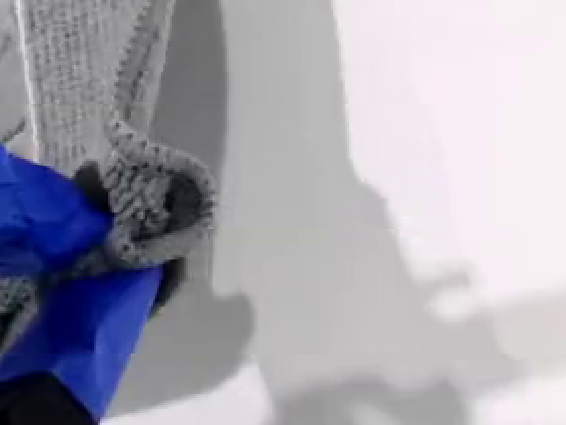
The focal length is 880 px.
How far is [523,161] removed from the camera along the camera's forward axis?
7.32 inches

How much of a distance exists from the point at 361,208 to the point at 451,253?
0.022m

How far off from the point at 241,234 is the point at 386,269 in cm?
3.6

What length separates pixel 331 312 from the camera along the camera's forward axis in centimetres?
20.9

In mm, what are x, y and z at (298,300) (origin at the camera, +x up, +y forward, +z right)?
(-21, 212, 4)

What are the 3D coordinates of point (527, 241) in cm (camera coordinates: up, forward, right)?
(-0.6, 18.9, 5.0)

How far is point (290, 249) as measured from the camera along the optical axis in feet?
0.690

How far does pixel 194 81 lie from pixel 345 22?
39 mm

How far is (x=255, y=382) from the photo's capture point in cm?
22.2

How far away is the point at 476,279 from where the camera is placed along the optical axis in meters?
0.195

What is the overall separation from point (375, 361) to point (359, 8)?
8.0 cm

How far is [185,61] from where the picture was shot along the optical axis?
0.208 metres

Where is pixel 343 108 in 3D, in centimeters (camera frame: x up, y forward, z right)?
(2.4, 20.1, 1.4)

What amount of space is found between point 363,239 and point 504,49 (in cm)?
5.2

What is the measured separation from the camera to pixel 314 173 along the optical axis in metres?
0.207

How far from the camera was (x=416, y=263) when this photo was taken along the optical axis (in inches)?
7.85

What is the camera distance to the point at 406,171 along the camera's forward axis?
198mm
